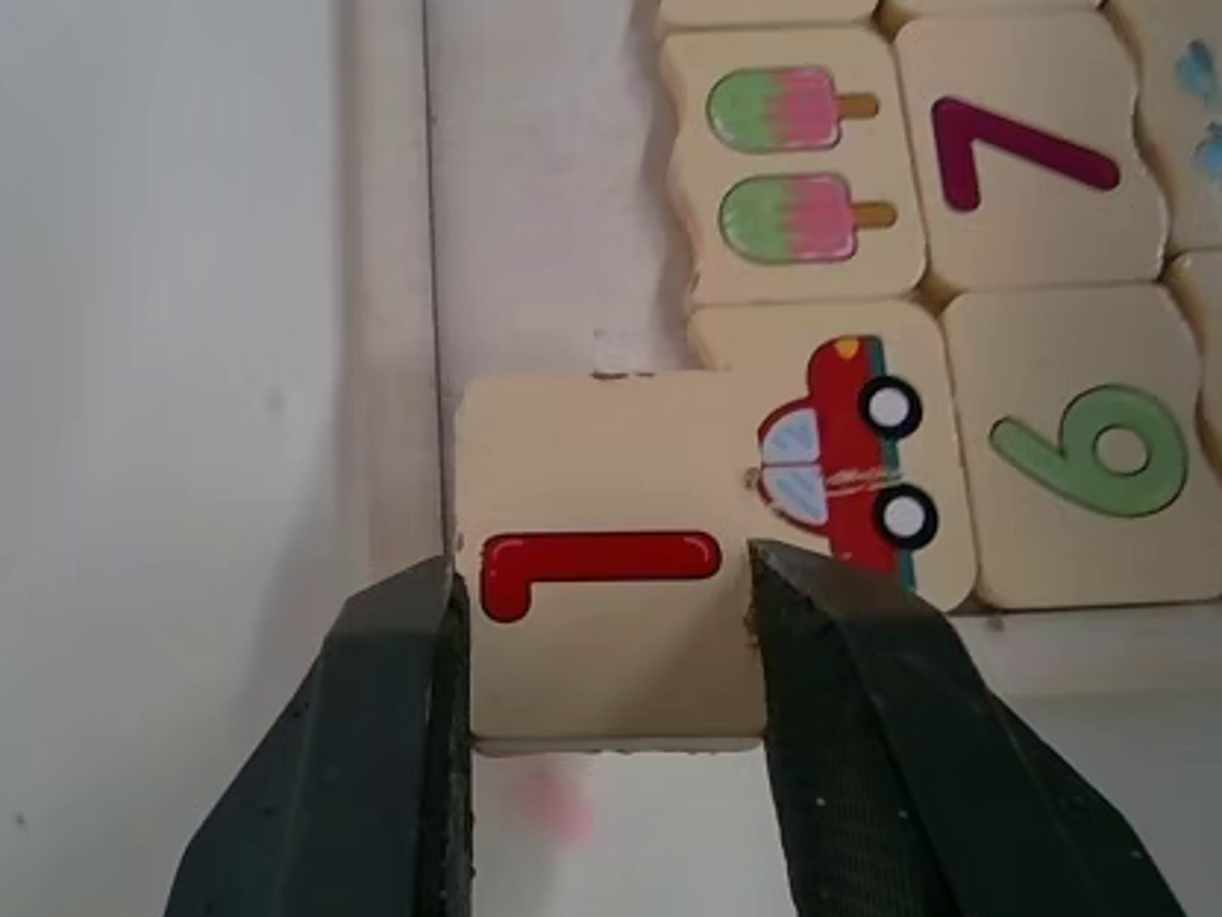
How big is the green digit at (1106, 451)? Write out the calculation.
Real span: about 2.1 cm
Edges: (997, 451), (1185, 451)
Apparent span = 1185 - 997 = 188 px
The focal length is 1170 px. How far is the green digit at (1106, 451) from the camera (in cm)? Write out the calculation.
Distance from the camera = focal length * real span / apparent span = 1170 * 2.1 / 188 = 13.1 cm
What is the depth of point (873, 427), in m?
0.126
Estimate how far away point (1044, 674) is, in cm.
12.1
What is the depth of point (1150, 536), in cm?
12.3
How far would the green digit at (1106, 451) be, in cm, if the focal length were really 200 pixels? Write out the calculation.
Distance from the camera = focal length * real span / apparent span = 200 * 2.1 / 188 = 2.2 cm
